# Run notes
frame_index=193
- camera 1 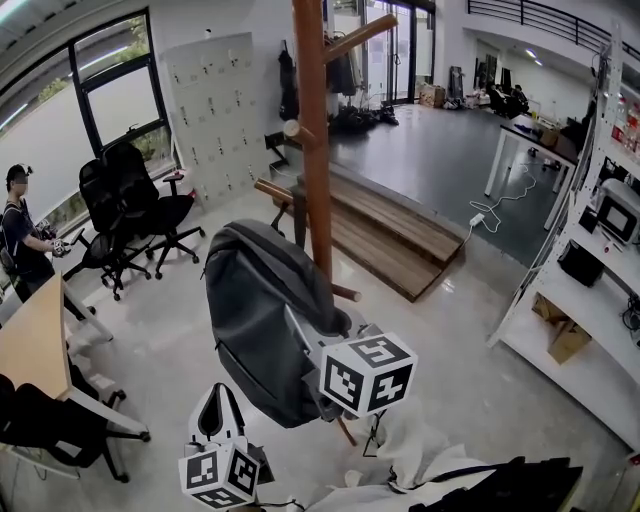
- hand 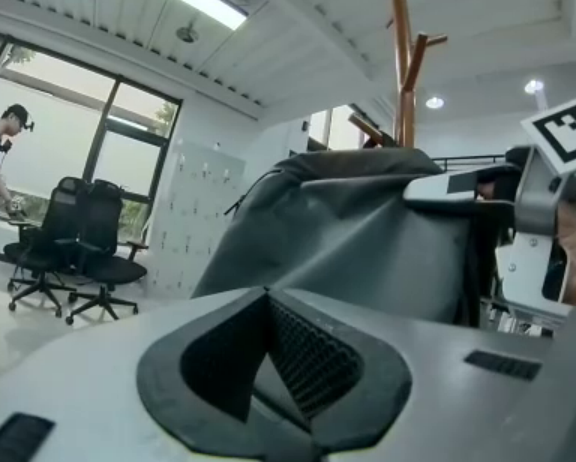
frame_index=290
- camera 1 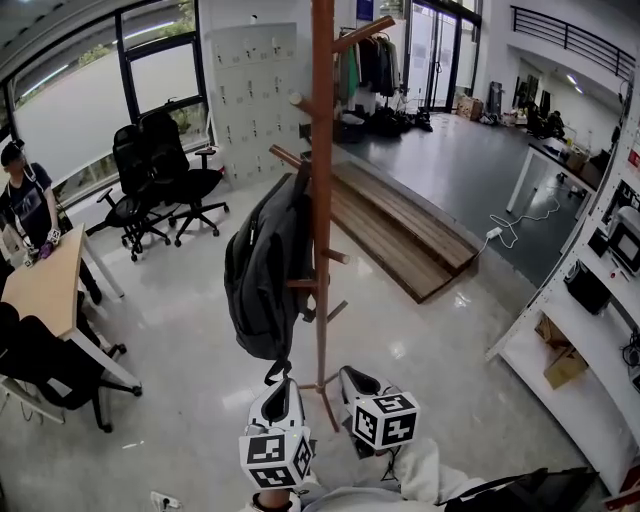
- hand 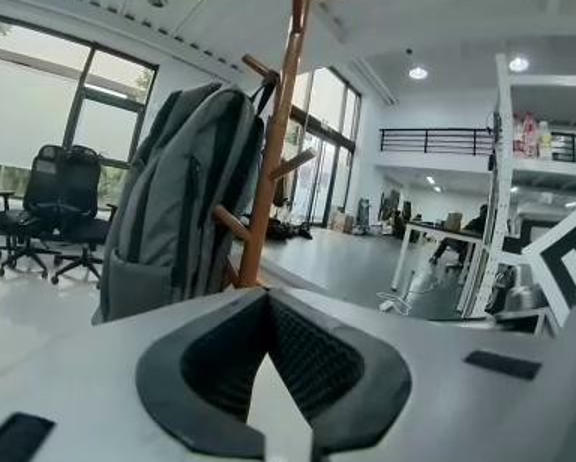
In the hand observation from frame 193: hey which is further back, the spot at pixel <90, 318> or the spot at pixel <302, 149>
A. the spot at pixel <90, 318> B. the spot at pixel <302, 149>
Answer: B
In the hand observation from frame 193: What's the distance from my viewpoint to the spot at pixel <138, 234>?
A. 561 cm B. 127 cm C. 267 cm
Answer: C
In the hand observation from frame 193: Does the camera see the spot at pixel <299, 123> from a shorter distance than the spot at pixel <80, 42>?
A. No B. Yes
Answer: A
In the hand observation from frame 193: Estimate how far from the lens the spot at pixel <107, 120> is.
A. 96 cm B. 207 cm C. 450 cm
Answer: B
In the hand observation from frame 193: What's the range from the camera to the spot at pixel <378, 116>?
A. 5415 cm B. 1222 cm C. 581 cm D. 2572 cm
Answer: C
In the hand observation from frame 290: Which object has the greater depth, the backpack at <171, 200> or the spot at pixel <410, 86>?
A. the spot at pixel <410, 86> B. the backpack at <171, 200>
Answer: A
